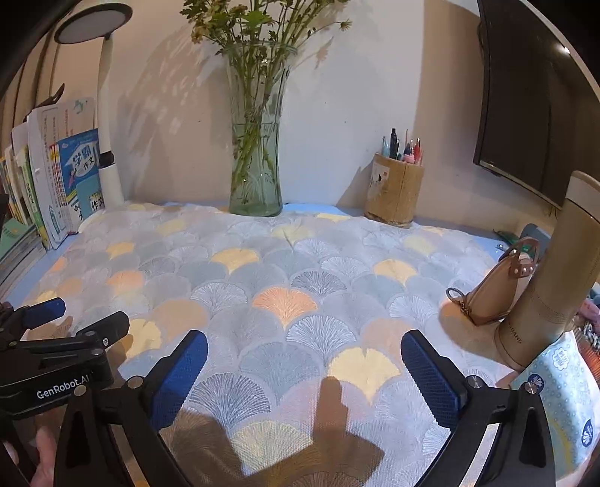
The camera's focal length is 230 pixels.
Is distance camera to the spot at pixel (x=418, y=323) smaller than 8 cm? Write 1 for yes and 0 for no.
0
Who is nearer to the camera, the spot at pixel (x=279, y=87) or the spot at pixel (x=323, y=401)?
The spot at pixel (x=323, y=401).
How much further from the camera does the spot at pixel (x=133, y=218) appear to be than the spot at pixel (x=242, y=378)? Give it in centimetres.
18.3 cm.
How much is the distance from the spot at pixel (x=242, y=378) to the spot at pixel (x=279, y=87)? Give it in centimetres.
37.6 cm.
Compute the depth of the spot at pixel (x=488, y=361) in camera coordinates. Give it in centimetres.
15.4 cm.
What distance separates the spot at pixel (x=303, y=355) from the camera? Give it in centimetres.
17.1 cm.
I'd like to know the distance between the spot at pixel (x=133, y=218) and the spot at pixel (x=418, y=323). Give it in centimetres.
46.1 cm.
